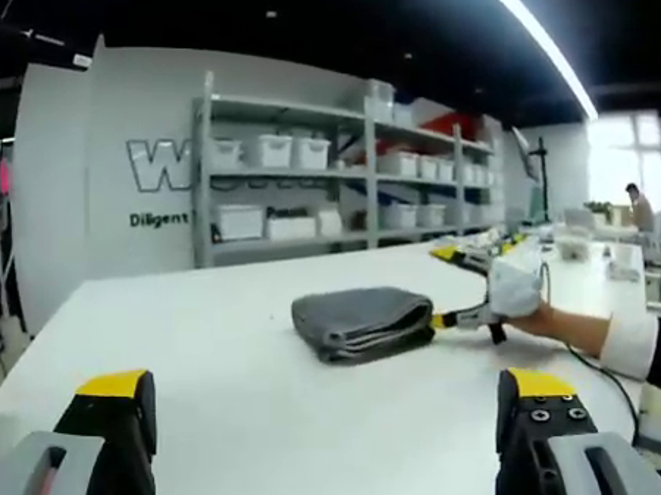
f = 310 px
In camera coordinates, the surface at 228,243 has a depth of 2.29 metres.
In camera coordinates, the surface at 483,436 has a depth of 0.23 metres.
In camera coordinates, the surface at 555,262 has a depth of 0.99 metres.
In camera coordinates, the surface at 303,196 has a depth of 3.11 metres.
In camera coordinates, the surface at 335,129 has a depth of 3.16 metres.
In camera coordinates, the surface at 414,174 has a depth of 3.29 metres.
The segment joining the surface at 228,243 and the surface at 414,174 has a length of 2.13 metres.
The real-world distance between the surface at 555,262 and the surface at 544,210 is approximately 1.21 metres.
